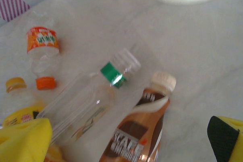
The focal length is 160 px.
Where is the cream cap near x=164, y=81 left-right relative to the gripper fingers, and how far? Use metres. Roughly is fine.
Right by 0.05 metres.
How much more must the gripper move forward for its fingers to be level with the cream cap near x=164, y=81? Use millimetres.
About 108 millimetres.
